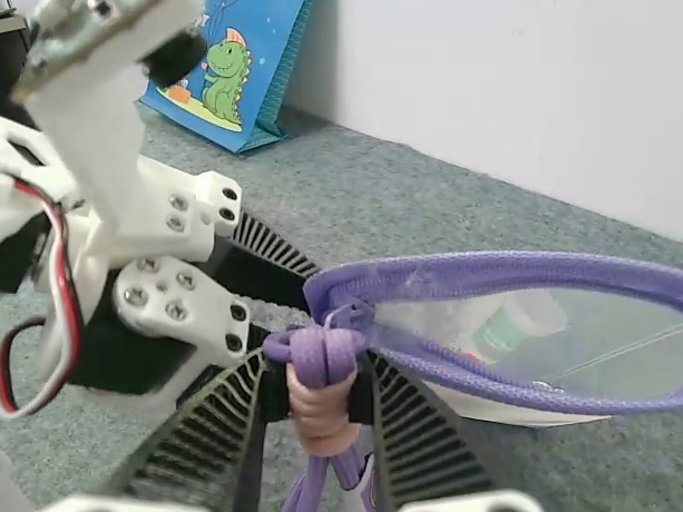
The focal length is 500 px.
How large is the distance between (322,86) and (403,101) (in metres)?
0.124

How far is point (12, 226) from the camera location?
13.6 centimetres

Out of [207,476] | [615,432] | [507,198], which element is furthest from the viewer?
[507,198]

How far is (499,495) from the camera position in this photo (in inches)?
2.89

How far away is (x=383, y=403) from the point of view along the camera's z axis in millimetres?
103

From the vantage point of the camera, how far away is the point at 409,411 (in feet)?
0.323

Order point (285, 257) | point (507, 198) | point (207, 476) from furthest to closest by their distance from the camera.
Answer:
point (507, 198) > point (285, 257) > point (207, 476)

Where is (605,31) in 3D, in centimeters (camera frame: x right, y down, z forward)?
(22.7, -19.3, 42.9)

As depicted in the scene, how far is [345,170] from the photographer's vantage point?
0.569m

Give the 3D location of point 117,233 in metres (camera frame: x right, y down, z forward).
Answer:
(-0.059, -0.006, 0.134)

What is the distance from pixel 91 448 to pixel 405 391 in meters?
0.272

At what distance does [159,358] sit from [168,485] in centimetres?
7.3

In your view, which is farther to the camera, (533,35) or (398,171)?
(398,171)

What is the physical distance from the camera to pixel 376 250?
1.492ft

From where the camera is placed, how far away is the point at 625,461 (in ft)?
0.974

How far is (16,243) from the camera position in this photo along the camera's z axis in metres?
0.139

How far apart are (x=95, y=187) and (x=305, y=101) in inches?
23.55

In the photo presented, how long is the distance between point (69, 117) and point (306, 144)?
1.724 feet

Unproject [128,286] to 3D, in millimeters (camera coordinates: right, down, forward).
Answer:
(-57, 8, 137)

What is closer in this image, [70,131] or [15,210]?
[70,131]

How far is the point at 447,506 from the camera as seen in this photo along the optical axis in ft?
0.233

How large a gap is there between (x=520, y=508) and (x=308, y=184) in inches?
19.36

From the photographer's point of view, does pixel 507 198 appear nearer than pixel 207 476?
No
